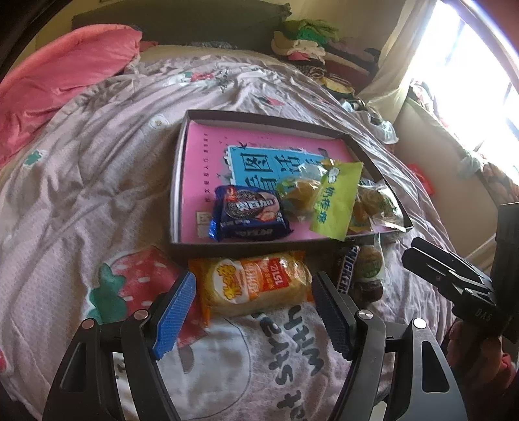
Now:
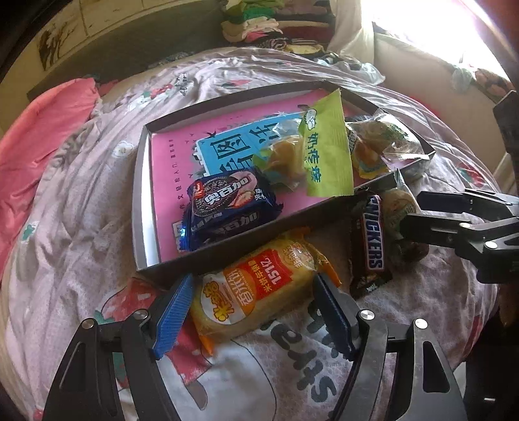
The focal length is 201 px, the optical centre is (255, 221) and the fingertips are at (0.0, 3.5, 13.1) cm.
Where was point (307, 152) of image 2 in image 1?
[321, 198]
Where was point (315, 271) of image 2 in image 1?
[305, 286]
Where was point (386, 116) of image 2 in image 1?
[386, 189]
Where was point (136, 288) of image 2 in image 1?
[155, 256]
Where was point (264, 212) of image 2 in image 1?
[277, 230]
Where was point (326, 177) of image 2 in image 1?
[329, 222]
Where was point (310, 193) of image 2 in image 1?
[312, 229]
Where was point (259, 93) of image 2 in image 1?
[292, 124]
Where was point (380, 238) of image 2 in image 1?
[350, 276]
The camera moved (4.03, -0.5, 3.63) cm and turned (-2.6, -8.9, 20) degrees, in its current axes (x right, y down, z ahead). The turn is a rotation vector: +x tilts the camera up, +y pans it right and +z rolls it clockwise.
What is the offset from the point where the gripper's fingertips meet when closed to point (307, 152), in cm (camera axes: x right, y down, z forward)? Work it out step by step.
Match in image 1: (321, 198)
Lens distortion: small
With the camera's turn undone = (321, 198) rotated by (2.6, 8.9, -20) degrees = (343, 159)
Parallax in x = 343 − 307 = 36 px
Pixels from centre = 343 − 255 = 88 px
Depth = (focal length × move right − pixels from centre × move ahead) / parallax = (201 × 4.03 − 88 × 3.63) / 36 = (810.03 − 319.44) / 36 = 490.59 / 36 = 13.6 cm
Right of the camera ≈ 3.7 cm
Down from the camera ≈ -5.1 cm
Offset = (right, down, depth) − fingertips = (3.7, -5.1, 13.6) − (0.0, 3.5, 13.1) = (3.7, -8.6, 0.5) cm
Is that point where the fingertips would close? no
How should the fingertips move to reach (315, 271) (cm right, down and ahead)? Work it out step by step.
Match in image 1: (305, 286)
Lens distortion: small
With the camera's turn undone = (305, 286) rotated by (2.6, 8.9, -20) degrees = (357, 252)
Parallax in x = 357 − 315 = 42 px
Pixels from centre = 357 − 255 = 102 px
Depth = (focal length × move right − pixels from centre × move ahead) / parallax = (201 × 4.03 − 102 × 3.63) / 42 = (810.03 − 370.26) / 42 = 439.77 / 42 = 10.5 cm
Right of the camera ≈ 3.3 cm
Down from the camera ≈ 2.8 cm
Offset = (right, down, depth) − fingertips = (3.3, 2.8, 10.5) − (0.0, 3.5, 13.1) = (3.3, -0.7, -2.6) cm
Is that point where the fingertips would close? maybe
